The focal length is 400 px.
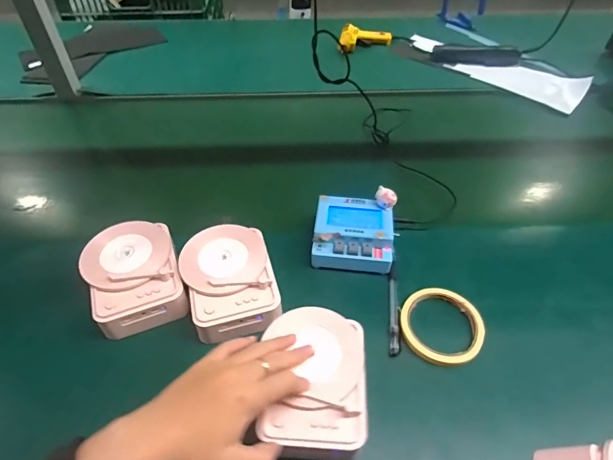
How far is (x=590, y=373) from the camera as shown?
0.44 metres

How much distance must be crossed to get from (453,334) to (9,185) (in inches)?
31.12

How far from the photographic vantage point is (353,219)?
0.53m

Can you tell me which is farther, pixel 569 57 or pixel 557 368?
pixel 569 57

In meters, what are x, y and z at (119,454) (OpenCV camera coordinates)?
(-0.134, 0.161, 0.286)

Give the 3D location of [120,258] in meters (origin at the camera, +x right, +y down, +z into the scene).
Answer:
(-0.221, 0.034, 0.474)

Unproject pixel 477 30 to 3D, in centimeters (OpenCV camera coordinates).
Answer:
(46.8, -54.4, 109.0)

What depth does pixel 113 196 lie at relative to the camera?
784mm

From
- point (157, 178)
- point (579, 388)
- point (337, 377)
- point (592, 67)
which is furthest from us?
point (592, 67)

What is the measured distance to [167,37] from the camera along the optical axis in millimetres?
1065

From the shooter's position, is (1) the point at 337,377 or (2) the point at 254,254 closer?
(1) the point at 337,377

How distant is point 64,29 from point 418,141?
3.170 feet

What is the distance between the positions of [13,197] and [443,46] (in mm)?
963

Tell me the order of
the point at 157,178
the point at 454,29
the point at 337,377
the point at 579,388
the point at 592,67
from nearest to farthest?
the point at 337,377 < the point at 579,388 < the point at 157,178 < the point at 592,67 < the point at 454,29

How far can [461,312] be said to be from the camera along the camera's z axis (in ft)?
1.58

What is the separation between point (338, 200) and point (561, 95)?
23.81 inches

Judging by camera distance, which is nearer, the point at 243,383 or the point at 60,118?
the point at 243,383

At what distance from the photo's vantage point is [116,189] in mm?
783

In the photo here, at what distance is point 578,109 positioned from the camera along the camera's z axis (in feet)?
2.66

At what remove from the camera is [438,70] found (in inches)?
35.55

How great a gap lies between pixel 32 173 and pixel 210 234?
0.48 m

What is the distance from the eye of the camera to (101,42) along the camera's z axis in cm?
100.8

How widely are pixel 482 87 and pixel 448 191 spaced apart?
0.39m
